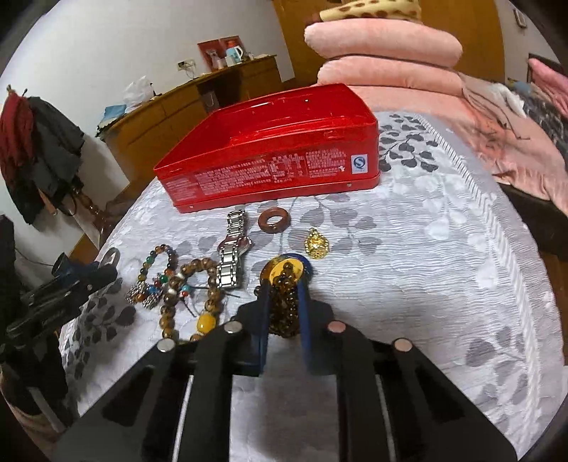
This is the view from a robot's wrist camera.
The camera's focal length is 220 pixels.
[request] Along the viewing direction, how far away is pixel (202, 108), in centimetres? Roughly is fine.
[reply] 155 cm
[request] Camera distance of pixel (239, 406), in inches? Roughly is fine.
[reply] 4 in
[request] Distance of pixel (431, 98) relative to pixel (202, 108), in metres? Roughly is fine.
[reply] 1.69 m
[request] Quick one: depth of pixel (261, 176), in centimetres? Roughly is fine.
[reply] 21 cm
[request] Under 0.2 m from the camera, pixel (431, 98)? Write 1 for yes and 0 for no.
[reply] 0
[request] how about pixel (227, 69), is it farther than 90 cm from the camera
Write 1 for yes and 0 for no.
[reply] 1
